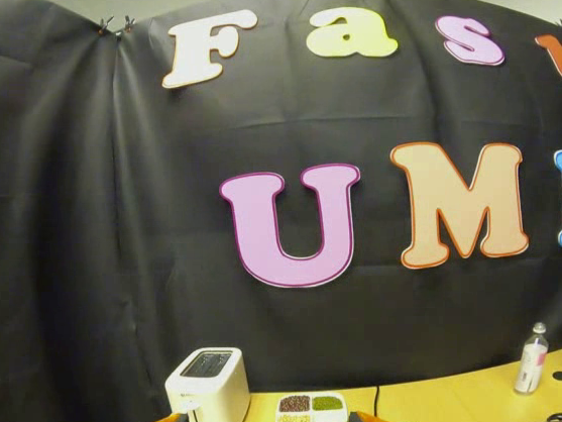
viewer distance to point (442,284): 24.8 inches
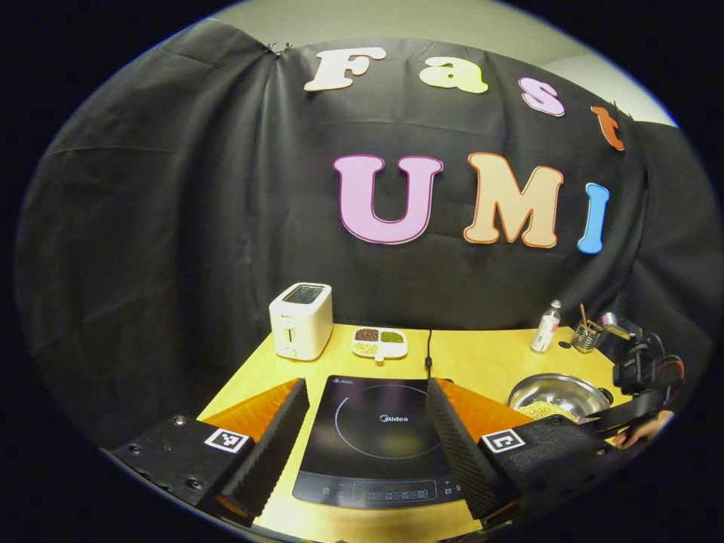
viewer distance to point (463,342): 26.3 inches
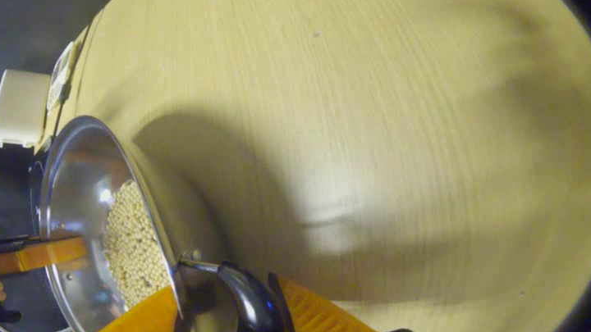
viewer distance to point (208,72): 8.0 inches
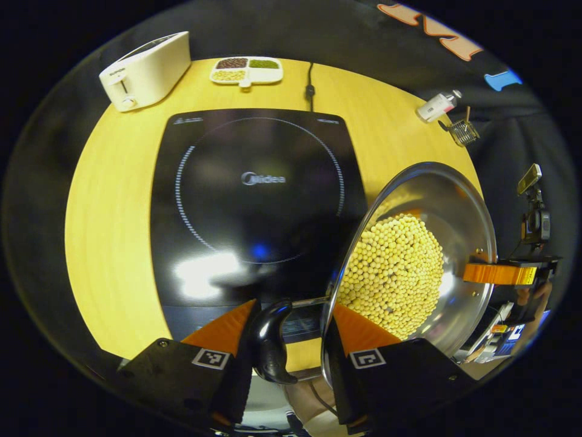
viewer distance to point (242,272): 7.7 inches
